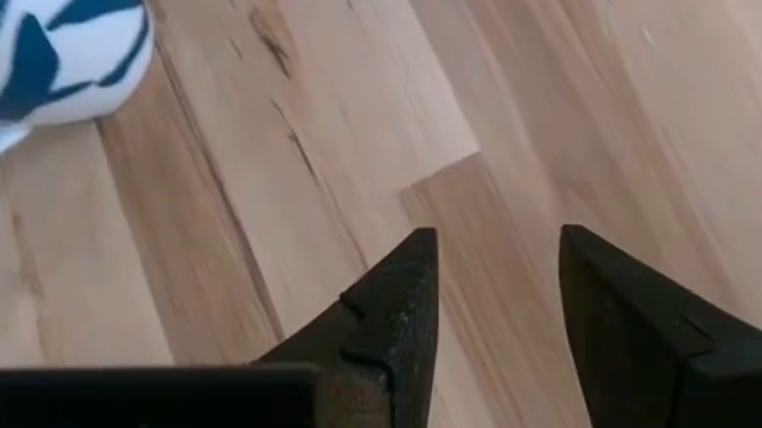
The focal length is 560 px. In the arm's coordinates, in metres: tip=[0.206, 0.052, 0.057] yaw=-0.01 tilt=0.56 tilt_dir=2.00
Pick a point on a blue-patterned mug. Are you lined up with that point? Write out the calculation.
Blue-patterned mug: pixel (18, 18)
Where the gripper would land: (541, 243)
Gap right in the image ≈ -0.136 m
Gap up in the image ≈ 0.062 m
Image right, in the arm's axes = (cos(yaw), sin(yaw)) = (cos(-0.01), sin(-0.01)) = (1.000, -0.010)
Image up, in the arm's axes = (-sin(yaw), cos(yaw)) = (0.010, 1.000)
Move = gap right × image right + gap up × image up = -0.136 × (1.000, -0.010) + 0.062 × (0.010, 1.000) = (-0.135, 0.063) m
Goal = tip + move = (0.206, 0.052) + (-0.135, 0.063) = (0.071, 0.115) m
Distance to move = √((-0.135)² + 0.063²) = 0.149 m
Lined up (within 0.02 m)? 0.149 ≥ 0.02, so no
